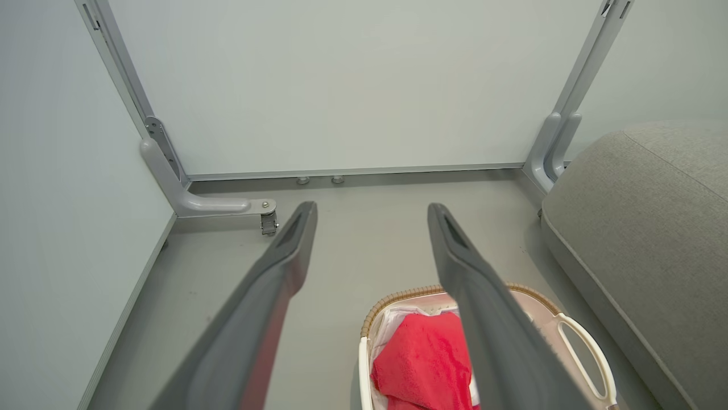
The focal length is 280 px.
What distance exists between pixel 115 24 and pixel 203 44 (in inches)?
5.76

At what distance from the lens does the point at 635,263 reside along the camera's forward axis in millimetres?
408

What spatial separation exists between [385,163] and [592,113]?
1.913ft

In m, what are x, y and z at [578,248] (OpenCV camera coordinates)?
(0.398, 0.099, 0.509)

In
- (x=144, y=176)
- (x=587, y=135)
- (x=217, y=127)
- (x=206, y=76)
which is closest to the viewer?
(x=144, y=176)

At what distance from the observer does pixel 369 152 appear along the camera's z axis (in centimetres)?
71.9

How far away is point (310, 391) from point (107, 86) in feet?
1.864

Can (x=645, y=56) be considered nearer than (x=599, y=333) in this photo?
No

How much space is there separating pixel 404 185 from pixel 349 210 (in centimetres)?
19.3

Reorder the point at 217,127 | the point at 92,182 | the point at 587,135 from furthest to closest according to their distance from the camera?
the point at 587,135 → the point at 217,127 → the point at 92,182

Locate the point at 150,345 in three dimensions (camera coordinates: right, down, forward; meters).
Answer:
(-0.375, 0.262, 0.467)

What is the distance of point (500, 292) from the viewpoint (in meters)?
0.069

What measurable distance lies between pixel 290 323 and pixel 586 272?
1.805ft

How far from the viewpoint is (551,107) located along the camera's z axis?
27.79 inches

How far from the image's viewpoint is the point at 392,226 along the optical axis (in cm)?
70.3

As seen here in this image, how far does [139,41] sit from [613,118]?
1.148 metres

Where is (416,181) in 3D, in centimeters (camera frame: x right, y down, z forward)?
(15.8, -4.3, 84.6)

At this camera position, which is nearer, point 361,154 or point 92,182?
point 92,182

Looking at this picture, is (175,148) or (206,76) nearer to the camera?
(206,76)

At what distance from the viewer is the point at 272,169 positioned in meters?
0.713

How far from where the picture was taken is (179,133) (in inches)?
24.00

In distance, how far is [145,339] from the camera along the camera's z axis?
1.556 feet

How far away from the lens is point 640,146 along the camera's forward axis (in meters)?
0.429
